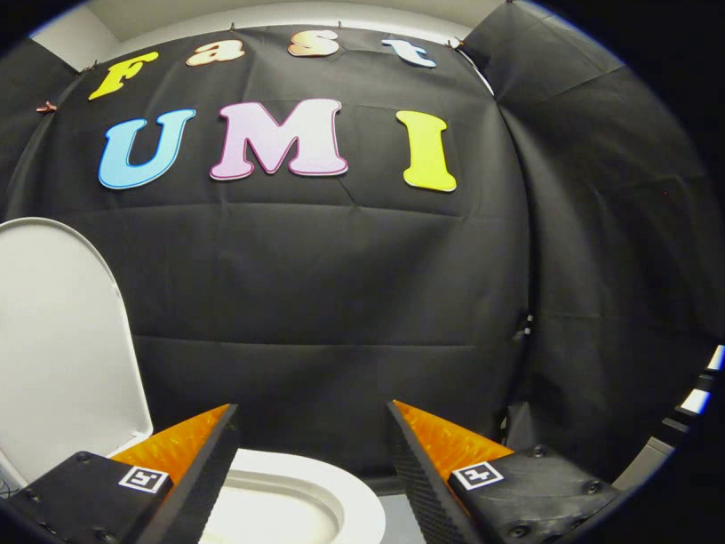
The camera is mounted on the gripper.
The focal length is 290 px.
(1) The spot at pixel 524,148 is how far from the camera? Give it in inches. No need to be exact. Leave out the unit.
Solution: 31
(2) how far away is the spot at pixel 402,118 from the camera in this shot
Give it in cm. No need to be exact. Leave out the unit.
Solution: 75
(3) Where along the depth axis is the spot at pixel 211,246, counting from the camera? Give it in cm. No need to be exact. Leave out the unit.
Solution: 63
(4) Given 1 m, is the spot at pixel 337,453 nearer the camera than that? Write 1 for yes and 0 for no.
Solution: 1
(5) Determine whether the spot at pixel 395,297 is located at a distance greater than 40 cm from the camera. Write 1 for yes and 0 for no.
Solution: 1
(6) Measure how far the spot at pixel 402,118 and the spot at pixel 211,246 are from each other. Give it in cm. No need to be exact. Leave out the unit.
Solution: 68
